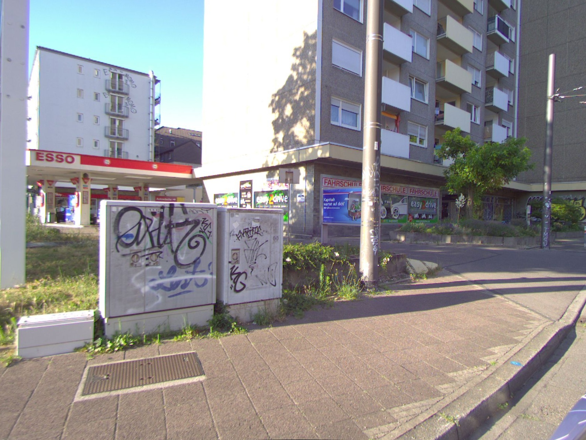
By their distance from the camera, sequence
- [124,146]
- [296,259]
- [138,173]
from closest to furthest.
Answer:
[296,259], [138,173], [124,146]

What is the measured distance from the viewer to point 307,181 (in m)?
17.6

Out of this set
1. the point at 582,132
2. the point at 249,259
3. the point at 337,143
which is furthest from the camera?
the point at 582,132

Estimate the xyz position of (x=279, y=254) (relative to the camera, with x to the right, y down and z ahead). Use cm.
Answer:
(-17, 43, 474)

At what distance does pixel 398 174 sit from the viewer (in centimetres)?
2126

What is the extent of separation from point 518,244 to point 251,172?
1407 centimetres

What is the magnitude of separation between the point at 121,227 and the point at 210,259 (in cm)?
99

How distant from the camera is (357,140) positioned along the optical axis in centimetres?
1895

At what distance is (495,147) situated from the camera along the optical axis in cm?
1677

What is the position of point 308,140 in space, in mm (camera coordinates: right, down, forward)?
(745, -3685, 17528)

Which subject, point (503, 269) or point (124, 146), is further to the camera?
point (124, 146)

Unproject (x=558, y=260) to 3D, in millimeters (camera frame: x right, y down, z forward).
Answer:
(8468, 1237, 11384)

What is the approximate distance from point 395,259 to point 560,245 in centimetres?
1283

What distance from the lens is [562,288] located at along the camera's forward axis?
7.39 meters

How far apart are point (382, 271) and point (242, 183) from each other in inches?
631

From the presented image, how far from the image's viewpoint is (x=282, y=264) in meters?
5.84

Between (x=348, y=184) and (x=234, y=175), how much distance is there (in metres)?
15.2

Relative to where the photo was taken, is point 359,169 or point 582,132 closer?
point 359,169

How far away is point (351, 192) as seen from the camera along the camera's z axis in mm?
8932

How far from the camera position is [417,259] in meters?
9.11

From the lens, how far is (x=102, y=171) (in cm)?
2524

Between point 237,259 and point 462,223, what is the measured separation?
50.7ft

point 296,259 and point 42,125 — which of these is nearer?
point 296,259
